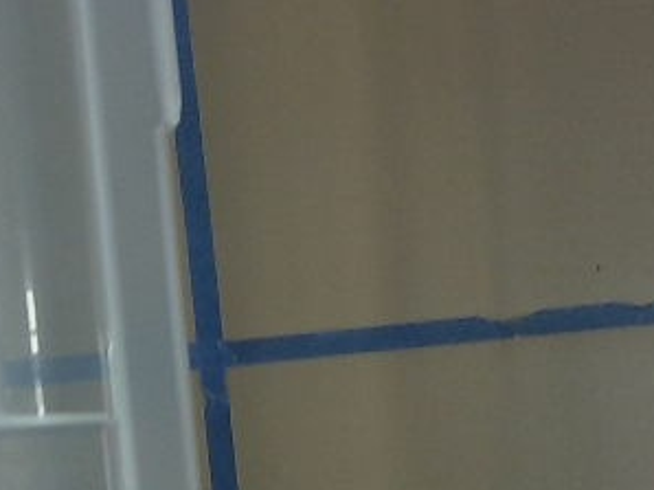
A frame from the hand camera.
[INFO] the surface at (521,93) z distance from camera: 38.8 centimeters
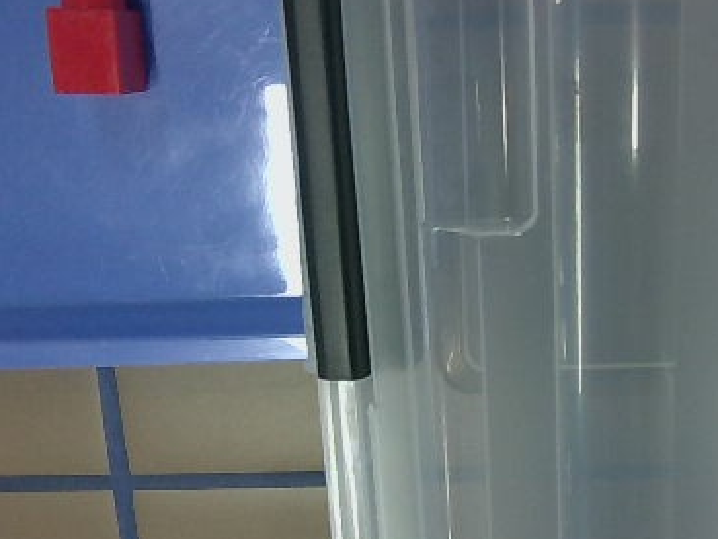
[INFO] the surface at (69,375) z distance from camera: 49.5 centimeters
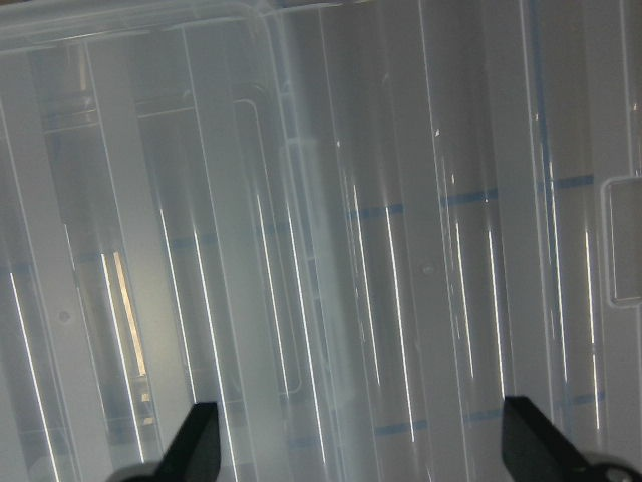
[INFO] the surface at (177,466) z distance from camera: 11.1 centimeters
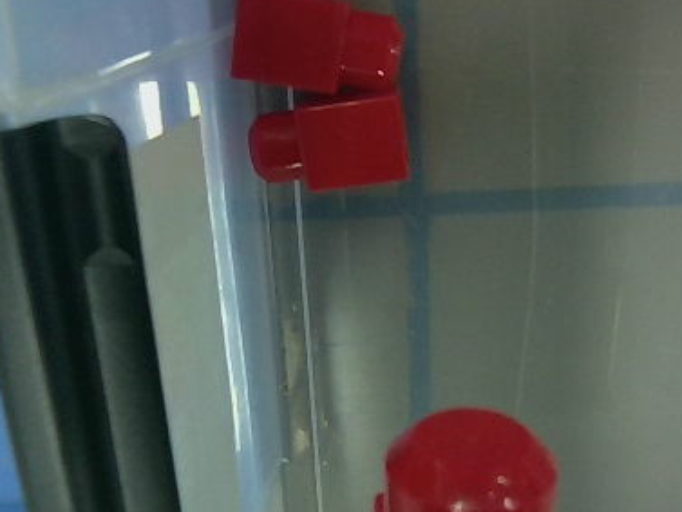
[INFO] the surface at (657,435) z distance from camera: 37.4 centimeters
